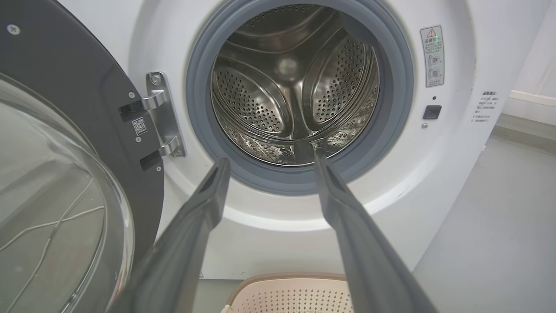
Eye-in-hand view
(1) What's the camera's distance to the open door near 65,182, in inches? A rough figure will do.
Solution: 9 in.
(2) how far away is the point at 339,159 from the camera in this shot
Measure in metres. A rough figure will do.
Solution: About 0.44 m from the camera.
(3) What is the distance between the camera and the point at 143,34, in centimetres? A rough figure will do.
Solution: Roughly 28 cm from the viewpoint.
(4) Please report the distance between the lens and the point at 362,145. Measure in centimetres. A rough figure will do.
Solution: Roughly 40 cm.
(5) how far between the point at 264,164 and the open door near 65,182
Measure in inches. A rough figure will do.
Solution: They're about 13 in apart.
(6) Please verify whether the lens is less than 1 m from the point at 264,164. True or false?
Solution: True
